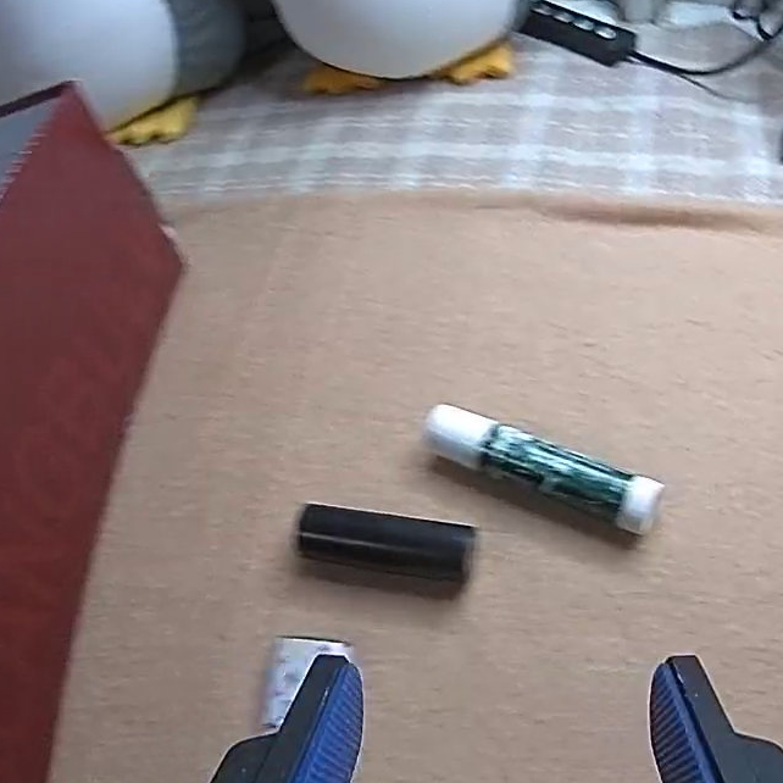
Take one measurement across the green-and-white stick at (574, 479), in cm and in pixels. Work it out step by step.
Physical size ~ 7.2 cm
Opposite edges: (426, 422), (656, 511)
Apparent size = sqrt((656 - 426)**2 + (511 - 422)**2) = 247 px
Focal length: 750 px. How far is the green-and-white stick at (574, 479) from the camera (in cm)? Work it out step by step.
Depth = focal length * physical size / apparent size = 750 * 7.2 / 247 = 21.9 cm
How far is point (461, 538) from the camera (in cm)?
20.6
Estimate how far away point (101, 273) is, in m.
0.23
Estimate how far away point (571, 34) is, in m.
0.33
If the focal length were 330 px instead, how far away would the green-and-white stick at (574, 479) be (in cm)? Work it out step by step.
Depth = focal length * physical size / apparent size = 330 * 7.2 / 247 = 9.6 cm
